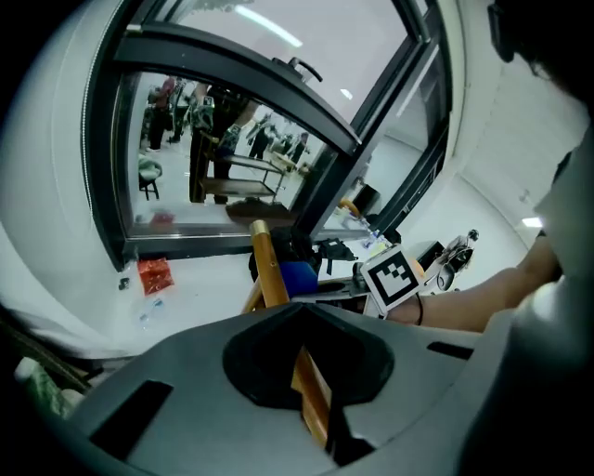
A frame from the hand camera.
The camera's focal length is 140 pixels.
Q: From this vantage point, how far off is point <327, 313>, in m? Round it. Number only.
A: 0.09
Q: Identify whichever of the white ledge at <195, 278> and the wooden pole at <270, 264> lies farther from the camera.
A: white ledge
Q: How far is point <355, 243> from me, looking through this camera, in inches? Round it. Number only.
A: 60
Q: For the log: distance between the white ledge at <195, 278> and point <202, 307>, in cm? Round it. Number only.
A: 12
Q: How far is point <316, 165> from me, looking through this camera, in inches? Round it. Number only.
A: 29
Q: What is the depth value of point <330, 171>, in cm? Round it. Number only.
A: 69
